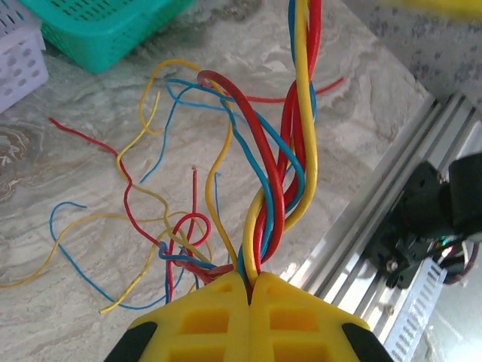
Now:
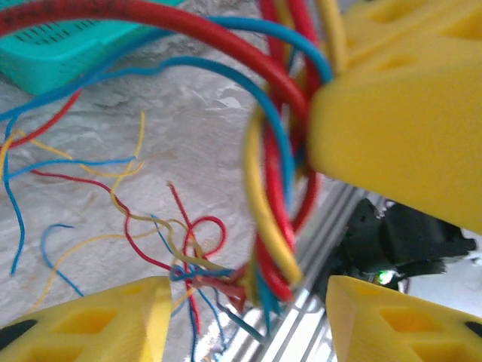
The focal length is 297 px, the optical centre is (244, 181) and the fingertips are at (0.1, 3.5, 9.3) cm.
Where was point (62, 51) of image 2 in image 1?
[111, 26]
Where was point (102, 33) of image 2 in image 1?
[145, 5]
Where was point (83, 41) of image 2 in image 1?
[128, 14]
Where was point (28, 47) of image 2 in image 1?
[80, 23]
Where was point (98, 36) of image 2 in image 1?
[142, 8]
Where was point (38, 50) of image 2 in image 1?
[89, 26]
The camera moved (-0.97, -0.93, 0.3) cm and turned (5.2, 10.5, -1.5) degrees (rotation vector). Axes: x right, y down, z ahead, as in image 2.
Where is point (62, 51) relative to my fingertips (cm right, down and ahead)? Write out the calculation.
Match in image 1: (111, 26)
Lens distortion: small, but there's too little parallax to triangulate reliably
Estimated depth ≈ 21.3 cm
Right of the camera ≈ -13.3 cm
Down from the camera ≈ -9.5 cm
Offset = (right, down, depth) - fingertips = (-13.3, -9.5, 21.3) - (0.1, 3.5, 9.3) = (-13.4, -13.0, 12.0) cm
If I closed now, would that point be between the fingertips? no
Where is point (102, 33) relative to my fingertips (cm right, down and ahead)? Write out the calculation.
Match in image 1: (145, 5)
Lens distortion: small, but there's too little parallax to triangulate reliably
Estimated depth ≈ 23.6 cm
Right of the camera ≈ -11.5 cm
Down from the camera ≈ -11.9 cm
Offset = (right, down, depth) - fingertips = (-11.5, -11.9, 23.6) - (0.1, 3.5, 9.3) = (-11.6, -15.4, 14.3) cm
If I closed now, would that point be between the fingertips? no
